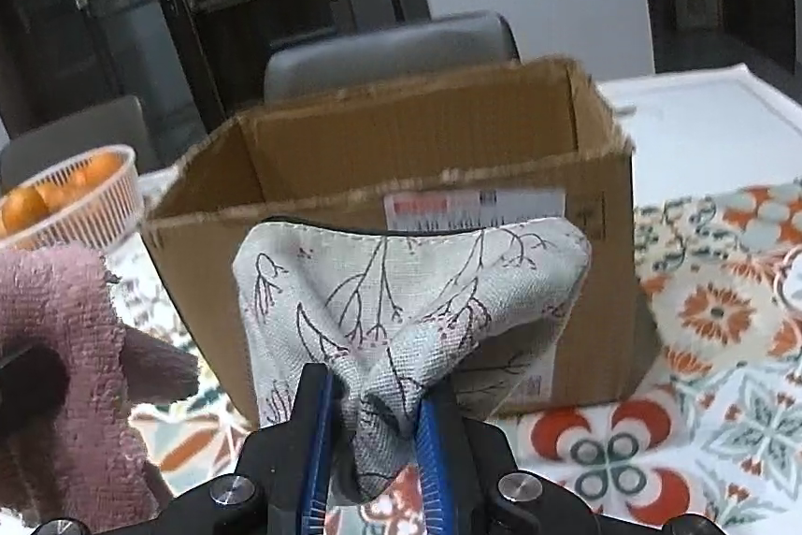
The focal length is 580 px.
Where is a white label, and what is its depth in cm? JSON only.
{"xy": [411, 209], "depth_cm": 23.6}
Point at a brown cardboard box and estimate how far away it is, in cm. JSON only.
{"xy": [323, 158], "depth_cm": 39.3}
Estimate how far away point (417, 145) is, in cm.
37.6
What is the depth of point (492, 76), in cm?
34.5
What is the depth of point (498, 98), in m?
0.350
